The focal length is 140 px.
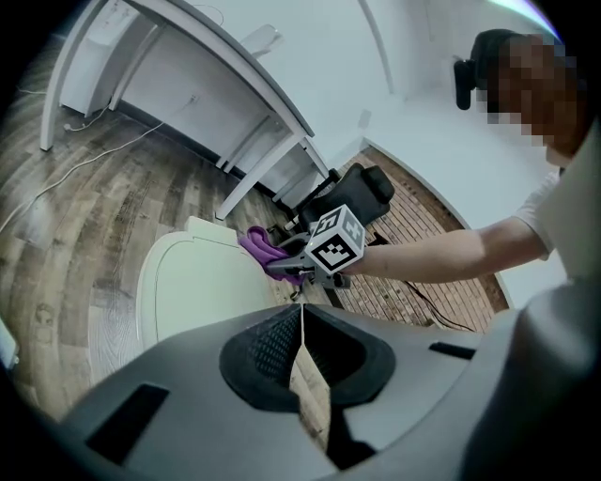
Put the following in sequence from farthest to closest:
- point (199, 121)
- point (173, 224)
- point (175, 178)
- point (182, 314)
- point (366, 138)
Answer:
point (366, 138), point (199, 121), point (175, 178), point (173, 224), point (182, 314)

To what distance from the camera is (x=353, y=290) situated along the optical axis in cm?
126.6

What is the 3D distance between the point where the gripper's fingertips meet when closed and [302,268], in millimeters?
149

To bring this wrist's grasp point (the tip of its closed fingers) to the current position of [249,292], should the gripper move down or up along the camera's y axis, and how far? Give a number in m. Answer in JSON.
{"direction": "down", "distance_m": 0.038}

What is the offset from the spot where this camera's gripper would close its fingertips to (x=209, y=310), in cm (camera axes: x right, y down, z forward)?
(-12.0, 3.8, 3.6)

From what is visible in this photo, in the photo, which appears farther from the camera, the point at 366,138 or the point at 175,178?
the point at 366,138

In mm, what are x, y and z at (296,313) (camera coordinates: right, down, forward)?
(-3, 56, 95)

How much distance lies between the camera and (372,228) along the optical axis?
1319 millimetres

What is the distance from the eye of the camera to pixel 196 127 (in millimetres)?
853

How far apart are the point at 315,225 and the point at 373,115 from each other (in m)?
1.946

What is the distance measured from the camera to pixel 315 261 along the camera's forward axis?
8.64 inches

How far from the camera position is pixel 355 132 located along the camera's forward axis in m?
1.418

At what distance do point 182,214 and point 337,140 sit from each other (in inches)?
65.00

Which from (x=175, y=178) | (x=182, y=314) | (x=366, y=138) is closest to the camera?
(x=182, y=314)

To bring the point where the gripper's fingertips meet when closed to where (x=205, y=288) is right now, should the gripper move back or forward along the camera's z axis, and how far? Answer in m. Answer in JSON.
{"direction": "forward", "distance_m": 0.049}

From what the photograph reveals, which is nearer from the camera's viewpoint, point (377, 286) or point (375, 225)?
point (377, 286)

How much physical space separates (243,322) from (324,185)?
0.932 metres

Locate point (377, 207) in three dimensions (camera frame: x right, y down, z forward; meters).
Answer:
(0.666, -0.254, 1.150)

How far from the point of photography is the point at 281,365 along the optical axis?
74 mm

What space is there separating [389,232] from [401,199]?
0.364 m

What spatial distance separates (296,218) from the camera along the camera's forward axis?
1562 millimetres

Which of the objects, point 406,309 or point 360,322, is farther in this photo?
point 406,309

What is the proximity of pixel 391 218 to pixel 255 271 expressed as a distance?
1.391m

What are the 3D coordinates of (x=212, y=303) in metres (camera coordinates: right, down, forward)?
(-0.112, 0.087, 0.154)

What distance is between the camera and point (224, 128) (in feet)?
3.184

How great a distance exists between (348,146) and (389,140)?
480 millimetres

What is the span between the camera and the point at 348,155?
5.304 ft
